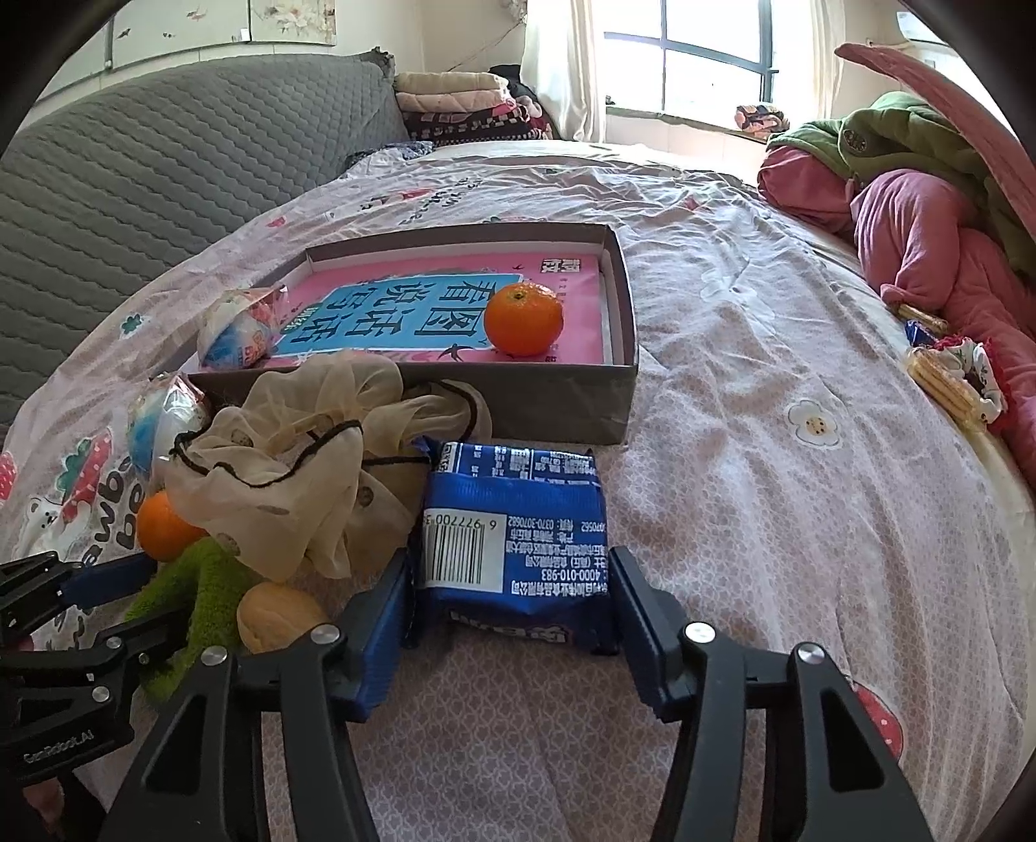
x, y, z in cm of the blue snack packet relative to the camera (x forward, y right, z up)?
(10.3, -0.1, -2.3)

